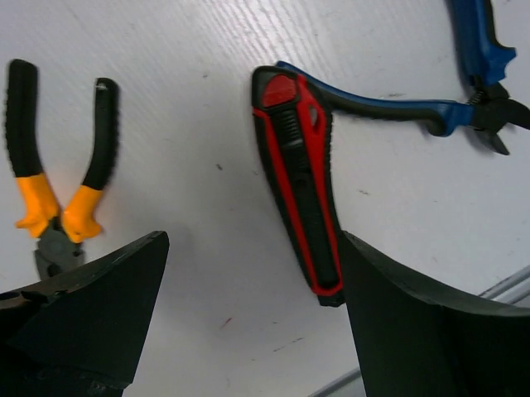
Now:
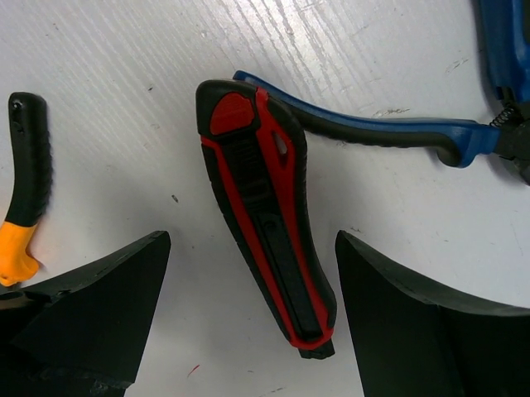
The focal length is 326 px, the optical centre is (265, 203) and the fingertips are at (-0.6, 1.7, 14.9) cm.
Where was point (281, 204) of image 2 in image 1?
[312, 162]
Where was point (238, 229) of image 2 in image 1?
[277, 184]
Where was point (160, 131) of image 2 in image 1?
[210, 110]
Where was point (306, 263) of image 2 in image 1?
[330, 215]
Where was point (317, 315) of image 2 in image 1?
[335, 264]
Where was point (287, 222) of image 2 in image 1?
[316, 177]
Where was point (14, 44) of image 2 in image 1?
[99, 40]
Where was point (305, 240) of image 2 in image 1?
[329, 195]
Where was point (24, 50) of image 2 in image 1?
[105, 44]
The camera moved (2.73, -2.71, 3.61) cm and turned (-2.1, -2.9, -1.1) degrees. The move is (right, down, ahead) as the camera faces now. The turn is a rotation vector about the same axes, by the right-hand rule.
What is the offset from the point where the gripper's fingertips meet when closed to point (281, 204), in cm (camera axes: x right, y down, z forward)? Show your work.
Same point in image 1: (312, 162)
Lens distortion: small
Without the rotation = (312, 162) rotated by (2.1, 2.9, 1.1) degrees = (330, 150)
Parallax in y = 150 - 204 = -54 px
Pixels from centre = 150 - 203 = -53 px
Depth = (focal length · move down - pixels from centre · move ahead) / parallax = (326 · (-2.71) - (-53) · 3.61) / (-54) = (-883.46 - (-191.33)) / (-54) = -692.13 / (-54) = 12.8 cm
Right of the camera = (x - centre x) · depth / focal length = (281 - 265) · 12.8 / 326 = 0.6 cm
Down from the camera = (y - centre y) · depth / focal length = (204 - 203) · 12.8 / 326 = 0.0 cm
Offset = (right, down, depth) - fingertips = (0.6, 0.0, 12.8) - (-0.6, 1.7, 14.9) = (1.2, -1.7, -2.1) cm
Would the fingertips close on that exact spot? no
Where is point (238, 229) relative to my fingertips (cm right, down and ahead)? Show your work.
Same point in image 1: (277, 184)
Lens distortion: small
Without the rotation = (277, 184) rotated by (2.1, 2.9, 1.1) degrees = (294, 172)
Parallax in y = 172 - 229 = -57 px
Pixels from centre = 172 - 203 = -31 px
Depth = (focal length · move down - pixels from centre · move ahead) / parallax = (326 · (-2.71) - (-31) · 3.61) / (-57) = (-883.46 - (-111.91)) / (-57) = -771.55 / (-57) = 13.5 cm
Right of the camera = (x - centre x) · depth / focal length = (238 - 265) · 13.5 / 326 = -1.1 cm
Down from the camera = (y - centre y) · depth / focal length = (229 - 203) · 13.5 / 326 = 1.1 cm
Offset = (right, down, depth) - fingertips = (-1.1, 1.1, 13.5) - (-0.6, 1.7, 14.9) = (-0.5, -0.6, -1.4) cm
Would the fingertips close on that exact spot? maybe
